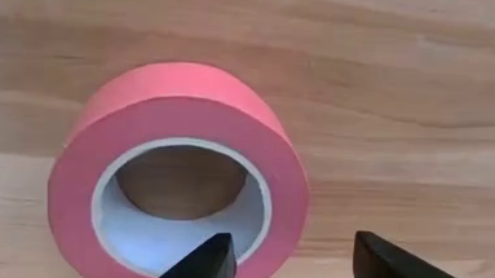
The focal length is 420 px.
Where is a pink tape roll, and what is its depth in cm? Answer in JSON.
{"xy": [176, 173], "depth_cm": 12.4}
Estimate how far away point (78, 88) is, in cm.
10.7
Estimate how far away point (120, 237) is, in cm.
11.5
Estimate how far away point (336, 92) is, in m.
0.12
